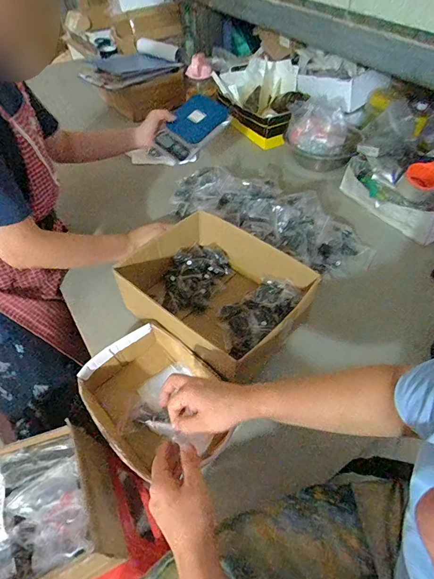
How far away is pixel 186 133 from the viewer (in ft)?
3.138

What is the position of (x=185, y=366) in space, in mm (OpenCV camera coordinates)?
(-59, 143, 633)

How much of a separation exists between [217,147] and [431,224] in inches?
26.23

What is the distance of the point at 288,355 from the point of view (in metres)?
0.626

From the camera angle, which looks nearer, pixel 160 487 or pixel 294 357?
pixel 160 487

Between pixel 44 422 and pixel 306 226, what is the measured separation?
34.98 inches

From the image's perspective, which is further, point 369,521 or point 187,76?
point 187,76

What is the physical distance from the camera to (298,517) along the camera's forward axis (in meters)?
0.438

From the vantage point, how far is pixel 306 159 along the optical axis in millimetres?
1085

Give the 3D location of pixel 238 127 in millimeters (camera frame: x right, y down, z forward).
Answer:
(81, -596, 1249)

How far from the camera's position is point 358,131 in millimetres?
1161

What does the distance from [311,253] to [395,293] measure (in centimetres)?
21.9

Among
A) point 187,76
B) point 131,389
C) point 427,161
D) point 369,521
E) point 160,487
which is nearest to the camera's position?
point 160,487

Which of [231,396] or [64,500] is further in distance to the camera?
[64,500]

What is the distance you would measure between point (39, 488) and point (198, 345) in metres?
0.432

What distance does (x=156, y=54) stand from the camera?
144.5 cm

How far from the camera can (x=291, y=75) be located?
1242 mm

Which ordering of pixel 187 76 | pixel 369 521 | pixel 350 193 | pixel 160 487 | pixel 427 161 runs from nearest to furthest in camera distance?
pixel 160 487 < pixel 369 521 < pixel 427 161 < pixel 350 193 < pixel 187 76

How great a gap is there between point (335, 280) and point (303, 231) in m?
0.137

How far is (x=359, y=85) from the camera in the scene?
1113 millimetres

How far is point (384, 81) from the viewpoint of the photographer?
1.093 m

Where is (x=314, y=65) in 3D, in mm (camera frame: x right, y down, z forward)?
(359, -818, 1241)

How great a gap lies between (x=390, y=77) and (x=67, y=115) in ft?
5.352
